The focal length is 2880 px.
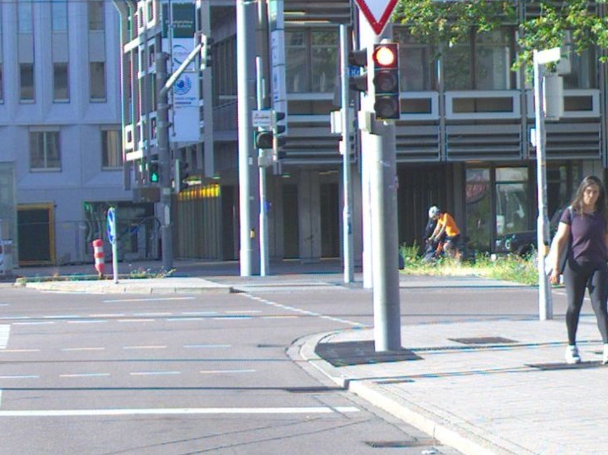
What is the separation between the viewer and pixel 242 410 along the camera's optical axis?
22.9 m

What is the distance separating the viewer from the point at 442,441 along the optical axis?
1968 cm

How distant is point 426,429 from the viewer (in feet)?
68.7

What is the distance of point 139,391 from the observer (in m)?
25.4

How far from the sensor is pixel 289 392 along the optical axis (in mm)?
25316

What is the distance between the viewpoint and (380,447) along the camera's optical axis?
1950 centimetres

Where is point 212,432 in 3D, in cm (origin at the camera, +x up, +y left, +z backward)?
(-144, 64, -2036)

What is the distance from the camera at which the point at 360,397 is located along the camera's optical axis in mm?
24267

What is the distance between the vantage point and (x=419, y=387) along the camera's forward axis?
78.3 feet

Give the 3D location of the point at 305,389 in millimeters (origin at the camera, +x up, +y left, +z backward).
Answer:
(-1414, -14, -25429)

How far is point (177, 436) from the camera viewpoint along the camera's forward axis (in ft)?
66.3
